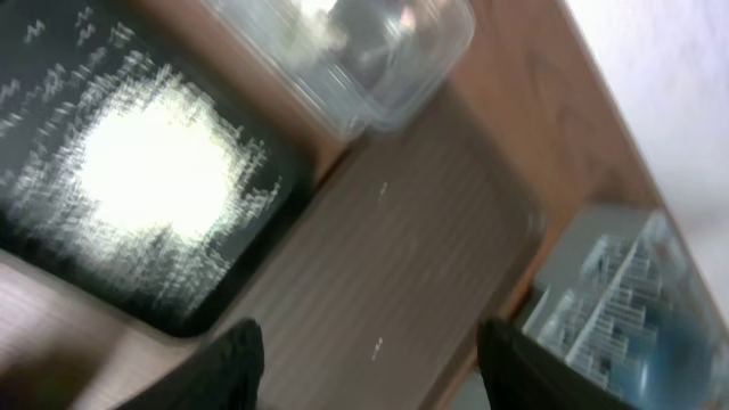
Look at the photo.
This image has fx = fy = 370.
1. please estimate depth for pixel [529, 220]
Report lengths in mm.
Roughly 515 millimetres
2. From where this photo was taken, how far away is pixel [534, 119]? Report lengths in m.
Roughly 0.507 metres
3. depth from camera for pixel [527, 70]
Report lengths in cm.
Roughly 49.1 centimetres
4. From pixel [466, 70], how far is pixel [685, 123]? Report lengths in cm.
Roughly 36.1 centimetres
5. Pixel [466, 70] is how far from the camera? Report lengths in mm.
Roughly 447 millimetres
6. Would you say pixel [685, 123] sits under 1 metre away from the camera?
Yep
